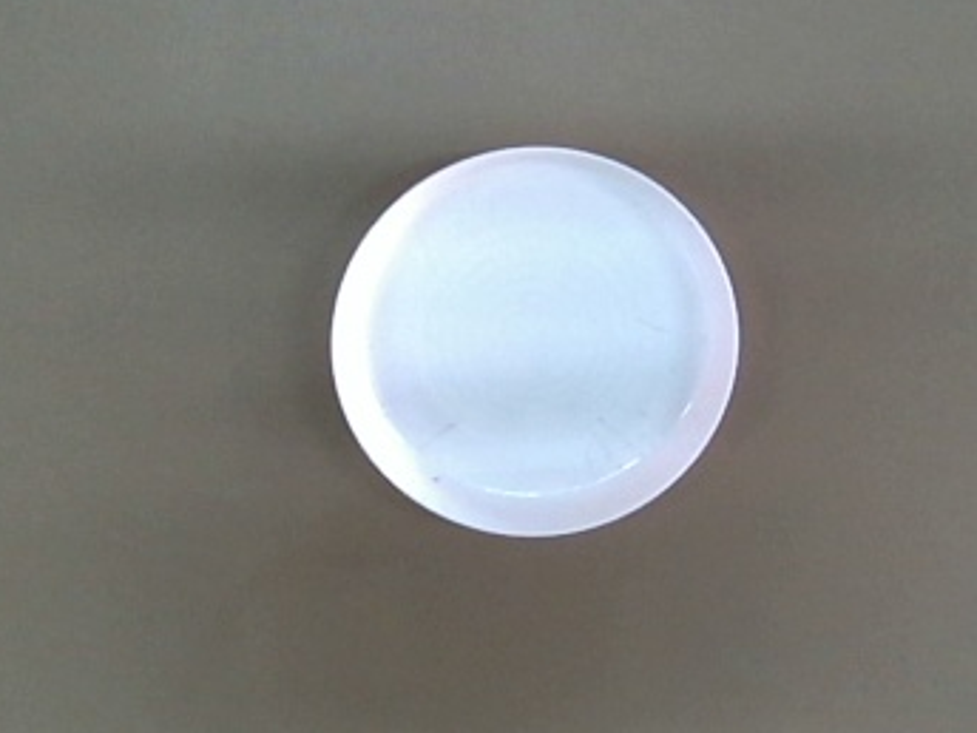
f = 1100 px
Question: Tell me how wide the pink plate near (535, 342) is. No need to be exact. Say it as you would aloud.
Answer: Nineteen centimetres.

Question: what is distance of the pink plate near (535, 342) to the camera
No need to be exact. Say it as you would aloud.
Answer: Fifty-one centimetres.

